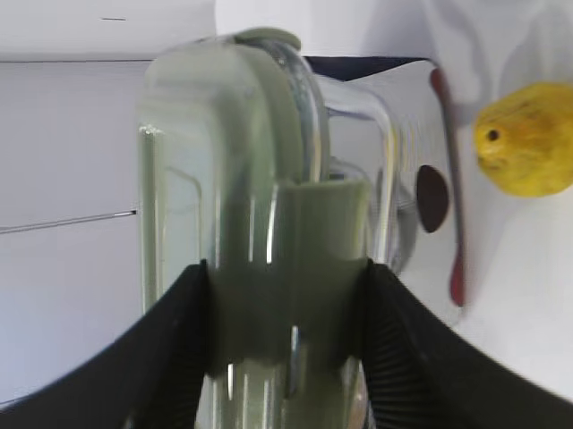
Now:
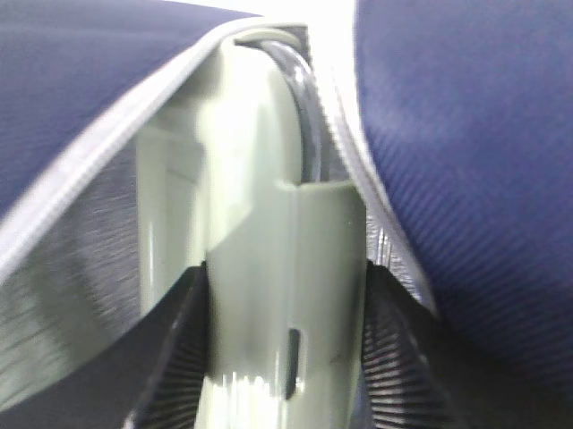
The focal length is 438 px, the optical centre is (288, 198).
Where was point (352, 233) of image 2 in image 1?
moved
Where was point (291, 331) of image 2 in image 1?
moved
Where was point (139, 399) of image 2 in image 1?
on the gripper
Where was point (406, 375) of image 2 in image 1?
on the gripper
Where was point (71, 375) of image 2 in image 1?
on the gripper
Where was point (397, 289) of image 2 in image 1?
on the gripper
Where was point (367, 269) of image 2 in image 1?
on the gripper
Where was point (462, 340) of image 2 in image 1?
on the gripper
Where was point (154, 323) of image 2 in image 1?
on the gripper
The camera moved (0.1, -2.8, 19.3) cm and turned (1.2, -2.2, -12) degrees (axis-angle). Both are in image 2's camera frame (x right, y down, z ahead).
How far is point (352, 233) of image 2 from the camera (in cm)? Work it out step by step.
Match in image 1: it moved, so can't triangulate
Depth by eye ≈ 9.8 cm
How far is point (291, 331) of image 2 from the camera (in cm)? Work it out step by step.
Match in image 1: it moved, so can't triangulate
Depth by eye ≈ 9.4 cm
